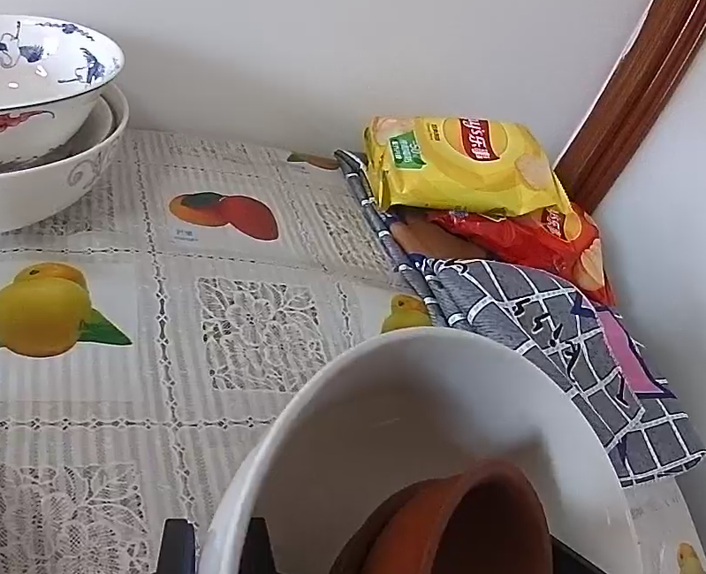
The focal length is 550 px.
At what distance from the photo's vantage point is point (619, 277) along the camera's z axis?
0.675 metres

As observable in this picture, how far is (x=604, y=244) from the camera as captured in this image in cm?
69.6

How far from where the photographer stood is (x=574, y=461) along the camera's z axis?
14.0 centimetres

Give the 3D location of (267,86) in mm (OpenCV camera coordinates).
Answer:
(-70, -190, 484)

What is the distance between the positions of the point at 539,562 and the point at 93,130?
328 mm

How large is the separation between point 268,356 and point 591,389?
27.2cm

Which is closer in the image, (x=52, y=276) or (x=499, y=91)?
(x=52, y=276)

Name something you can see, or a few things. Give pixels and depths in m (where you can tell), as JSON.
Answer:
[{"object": "table", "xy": [63, 223]}, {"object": "white bowl", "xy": [443, 391], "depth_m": 0.135}]

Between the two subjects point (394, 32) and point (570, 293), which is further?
point (394, 32)

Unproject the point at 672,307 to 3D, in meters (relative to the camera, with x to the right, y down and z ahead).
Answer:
(0.409, 0.002, 0.605)

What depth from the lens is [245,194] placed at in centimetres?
43.0

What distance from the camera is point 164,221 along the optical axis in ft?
1.179

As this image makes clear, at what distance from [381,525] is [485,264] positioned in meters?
0.346

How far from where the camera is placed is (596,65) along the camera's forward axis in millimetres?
618

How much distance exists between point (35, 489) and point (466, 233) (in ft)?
1.396

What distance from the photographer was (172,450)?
241 millimetres

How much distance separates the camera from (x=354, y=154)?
0.541 metres

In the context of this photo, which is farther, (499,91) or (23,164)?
(499,91)
